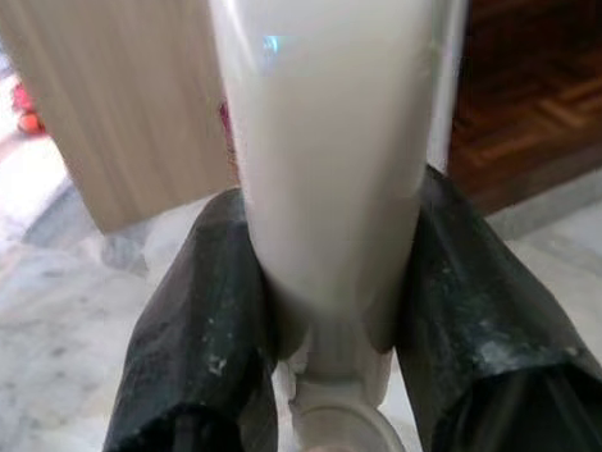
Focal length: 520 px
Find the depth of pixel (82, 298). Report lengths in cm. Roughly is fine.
102
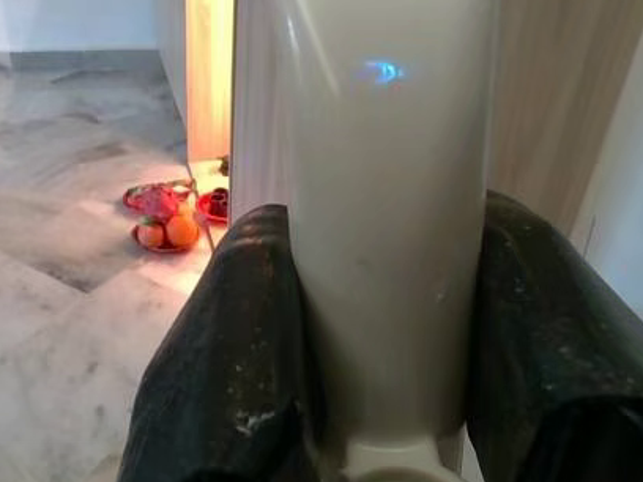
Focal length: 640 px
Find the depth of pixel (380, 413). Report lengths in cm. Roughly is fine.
7
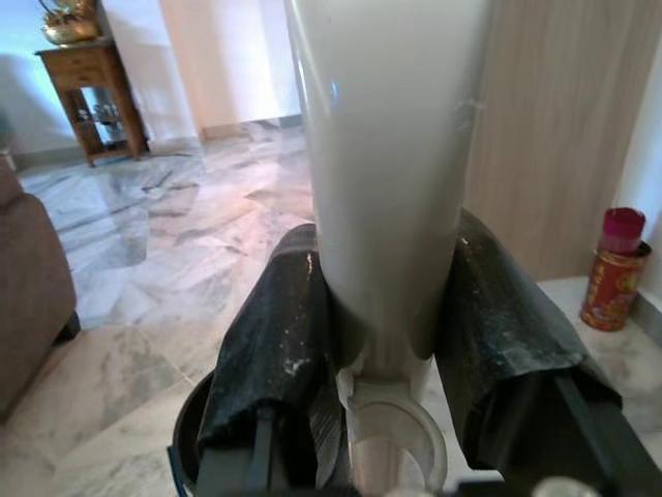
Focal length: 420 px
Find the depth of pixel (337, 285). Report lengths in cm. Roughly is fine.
7
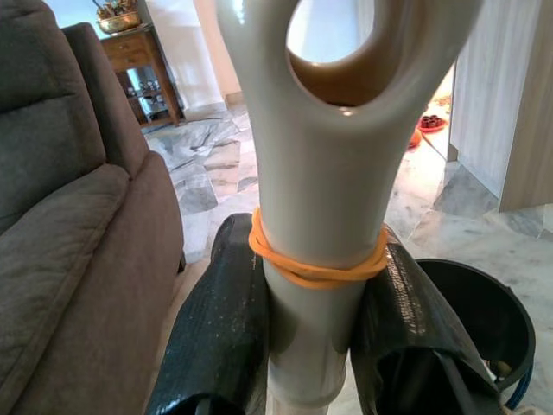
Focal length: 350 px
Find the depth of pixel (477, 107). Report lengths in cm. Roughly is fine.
123
